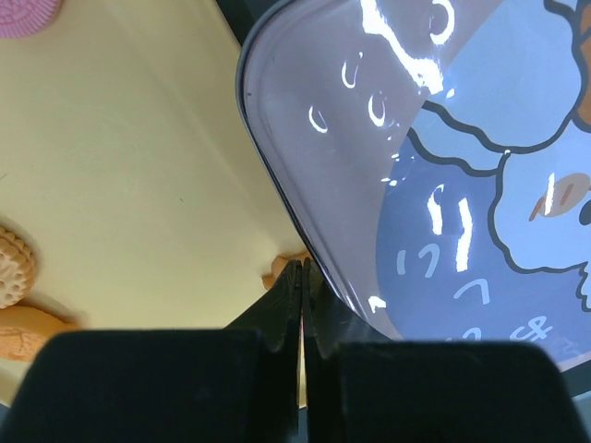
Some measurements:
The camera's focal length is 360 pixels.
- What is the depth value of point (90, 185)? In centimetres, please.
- 15.2 cm.
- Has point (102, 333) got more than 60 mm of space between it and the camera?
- No.
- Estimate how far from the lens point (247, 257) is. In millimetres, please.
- 181 mm.
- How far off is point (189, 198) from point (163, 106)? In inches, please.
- 1.6 in.
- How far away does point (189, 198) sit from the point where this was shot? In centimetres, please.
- 16.0 cm.
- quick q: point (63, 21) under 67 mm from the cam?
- No.
